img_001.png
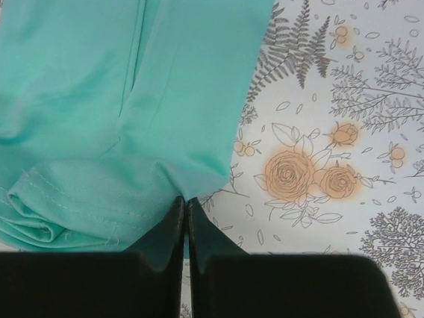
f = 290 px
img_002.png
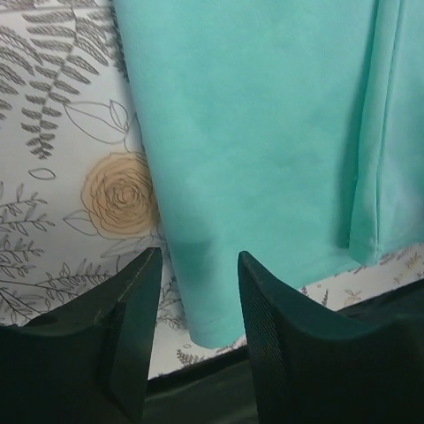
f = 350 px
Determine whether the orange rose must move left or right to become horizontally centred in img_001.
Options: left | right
left
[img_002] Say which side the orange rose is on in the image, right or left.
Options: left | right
left
